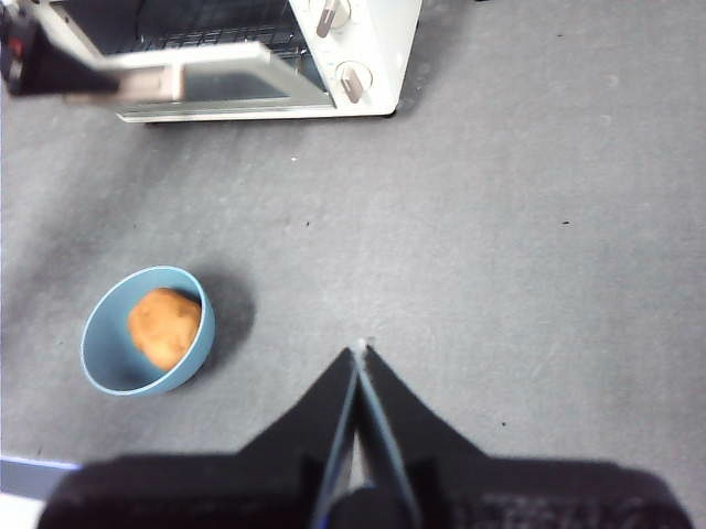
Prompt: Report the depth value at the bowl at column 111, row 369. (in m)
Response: around 0.45 metres

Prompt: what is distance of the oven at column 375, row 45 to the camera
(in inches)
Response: around 18 inches

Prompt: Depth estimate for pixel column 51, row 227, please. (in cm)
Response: around 61 centimetres

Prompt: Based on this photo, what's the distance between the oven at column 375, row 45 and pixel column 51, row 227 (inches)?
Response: around 18 inches

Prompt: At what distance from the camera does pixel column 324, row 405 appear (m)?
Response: around 0.10 metres

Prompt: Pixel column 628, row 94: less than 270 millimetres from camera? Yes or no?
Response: no

